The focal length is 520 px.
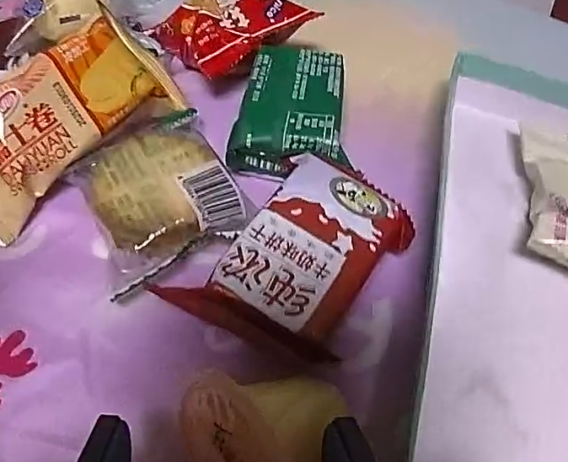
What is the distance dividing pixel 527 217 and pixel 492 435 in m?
0.098

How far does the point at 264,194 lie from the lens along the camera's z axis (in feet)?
0.682

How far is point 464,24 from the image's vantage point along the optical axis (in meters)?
0.323

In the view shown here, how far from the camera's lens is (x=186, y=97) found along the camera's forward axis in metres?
0.249

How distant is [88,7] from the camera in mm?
254

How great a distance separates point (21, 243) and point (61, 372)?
63mm

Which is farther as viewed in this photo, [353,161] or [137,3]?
[137,3]

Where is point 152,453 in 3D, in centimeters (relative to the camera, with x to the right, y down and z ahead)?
(-3.7, 6.5, 13.8)

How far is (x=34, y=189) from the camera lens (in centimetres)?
18.9

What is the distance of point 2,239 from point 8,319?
38 mm

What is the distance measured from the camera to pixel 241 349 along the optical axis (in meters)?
0.162

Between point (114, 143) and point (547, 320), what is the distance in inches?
7.24

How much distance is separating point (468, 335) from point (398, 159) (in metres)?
0.089

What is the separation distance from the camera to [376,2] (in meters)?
0.331

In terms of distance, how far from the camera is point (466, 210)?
20.4 centimetres

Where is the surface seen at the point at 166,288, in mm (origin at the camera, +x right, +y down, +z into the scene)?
(-35, 17, 153)

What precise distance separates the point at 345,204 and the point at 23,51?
7.83 inches

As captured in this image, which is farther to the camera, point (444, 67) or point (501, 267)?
point (444, 67)

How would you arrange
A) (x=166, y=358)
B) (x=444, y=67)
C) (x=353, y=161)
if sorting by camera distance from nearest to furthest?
1. (x=166, y=358)
2. (x=353, y=161)
3. (x=444, y=67)

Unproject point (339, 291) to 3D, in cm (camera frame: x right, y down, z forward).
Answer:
(1.7, 1.8, 15.3)

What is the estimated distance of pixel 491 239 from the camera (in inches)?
7.64

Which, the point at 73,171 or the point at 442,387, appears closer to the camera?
the point at 442,387

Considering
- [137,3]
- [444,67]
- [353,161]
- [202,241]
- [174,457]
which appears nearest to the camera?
[174,457]
